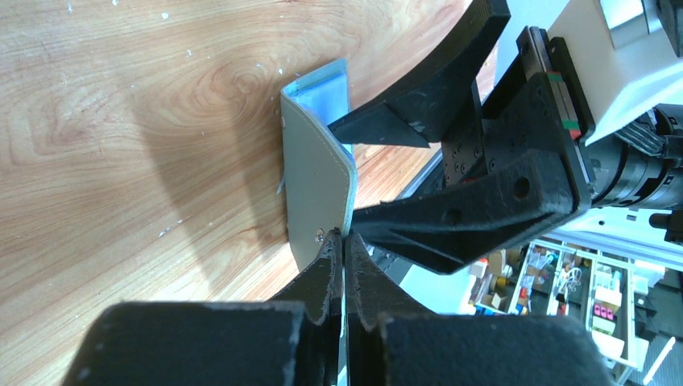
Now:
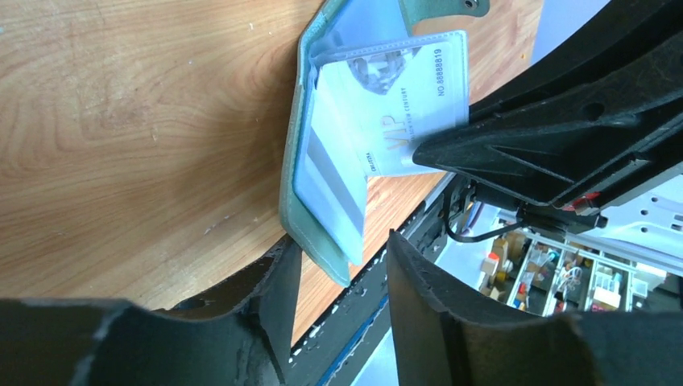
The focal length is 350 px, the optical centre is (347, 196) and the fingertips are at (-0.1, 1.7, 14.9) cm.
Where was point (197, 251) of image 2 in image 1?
[153, 252]
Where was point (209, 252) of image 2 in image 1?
[165, 253]
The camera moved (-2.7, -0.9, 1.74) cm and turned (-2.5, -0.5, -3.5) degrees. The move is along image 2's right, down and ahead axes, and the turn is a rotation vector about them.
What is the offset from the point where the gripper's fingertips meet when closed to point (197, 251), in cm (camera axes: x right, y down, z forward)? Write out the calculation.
Match in image 1: (153, 252)
Lens distortion: small
With the camera's turn undone = (153, 252) rotated by (2.5, 0.5, 3.5) degrees = (155, 225)
Shift in x = 155 − 197 = -42 px
Pixels from centre = 155 − 347 = -192 px
Depth = (focal length × move right − pixels from centre × move ahead) / shift = (350 × (-2.7) − (-192) × 1.74) / (-42) = (-945 − (-334.08)) / (-42) = -610.92 / (-42) = 14.5 cm
Right of the camera = (x − centre x) × depth / focal length = (197 − 347) × 14.5 / 350 = -6.2 cm
Down from the camera = (y − centre y) × depth / focal length = (251 − 196) × 14.5 / 350 = 2.3 cm
From the fingertips = (right, down, depth) − fingertips = (-6.2, 2.3, 14.5) − (-0.1, 1.7, 14.9) = (-6.1, 0.6, -0.4) cm
Between the fingers? no
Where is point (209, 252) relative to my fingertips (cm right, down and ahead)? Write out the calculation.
Match in image 1: (165, 253)
Lens distortion: small
With the camera's turn undone = (165, 253) rotated by (2.5, 0.5, 3.5) degrees = (167, 226)
Shift in x = 167 − 209 = -42 px
Pixels from centre = 167 − 347 = -180 px
Depth = (focal length × move right − pixels from centre × move ahead) / shift = (350 × (-2.7) − (-180) × 1.74) / (-42) = (-945 − (-313.2)) / (-42) = -631.8 / (-42) = 15.0 cm
Right of the camera = (x − centre x) × depth / focal length = (209 − 347) × 15.0 / 350 = -5.9 cm
Down from the camera = (y − centre y) × depth / focal length = (252 − 196) × 15.0 / 350 = 2.4 cm
From the fingertips = (right, down, depth) − fingertips = (-5.9, 2.4, 15.0) − (-0.1, 1.7, 14.9) = (-5.8, 0.7, 0.1) cm
Between the fingers? no
